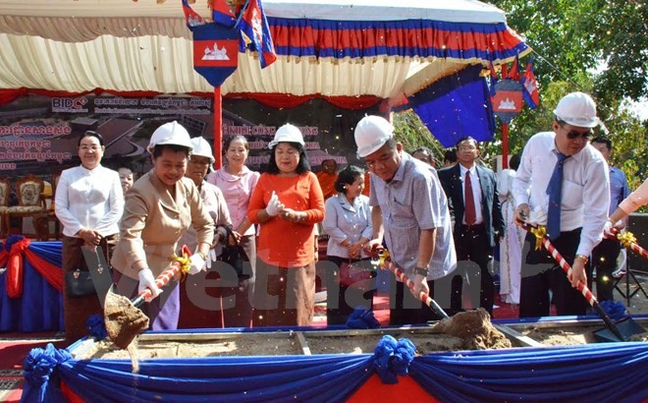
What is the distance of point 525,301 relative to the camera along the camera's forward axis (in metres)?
3.62

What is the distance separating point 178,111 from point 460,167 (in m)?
5.32

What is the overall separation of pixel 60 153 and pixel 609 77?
895 cm

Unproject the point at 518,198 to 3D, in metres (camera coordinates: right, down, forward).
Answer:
(1.24, -0.02, 3.73)

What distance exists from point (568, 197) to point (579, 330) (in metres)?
0.78

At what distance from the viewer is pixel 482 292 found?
16.1ft

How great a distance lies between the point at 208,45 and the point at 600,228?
3224 millimetres

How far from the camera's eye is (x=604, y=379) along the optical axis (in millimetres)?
2426

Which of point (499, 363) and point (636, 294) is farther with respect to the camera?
point (636, 294)

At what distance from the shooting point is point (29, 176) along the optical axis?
820 centimetres

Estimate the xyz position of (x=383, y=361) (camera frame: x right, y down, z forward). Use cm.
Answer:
(23, 62, 227)

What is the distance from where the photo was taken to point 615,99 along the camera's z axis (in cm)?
1081

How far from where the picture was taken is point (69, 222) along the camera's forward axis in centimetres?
426

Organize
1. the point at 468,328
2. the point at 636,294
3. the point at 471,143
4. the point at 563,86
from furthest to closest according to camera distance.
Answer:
the point at 563,86 > the point at 636,294 > the point at 471,143 > the point at 468,328

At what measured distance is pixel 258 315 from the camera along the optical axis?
4.04 m

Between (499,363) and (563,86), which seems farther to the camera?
(563,86)

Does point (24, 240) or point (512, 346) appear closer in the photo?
point (512, 346)

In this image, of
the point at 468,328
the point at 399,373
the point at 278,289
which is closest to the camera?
the point at 399,373

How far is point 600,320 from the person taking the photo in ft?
10.4

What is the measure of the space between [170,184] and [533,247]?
2.18 metres

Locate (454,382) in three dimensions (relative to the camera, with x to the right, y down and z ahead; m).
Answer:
(0.51, 0.71, 2.31)

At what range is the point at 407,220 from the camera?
10.3 feet

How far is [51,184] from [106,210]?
4443 millimetres
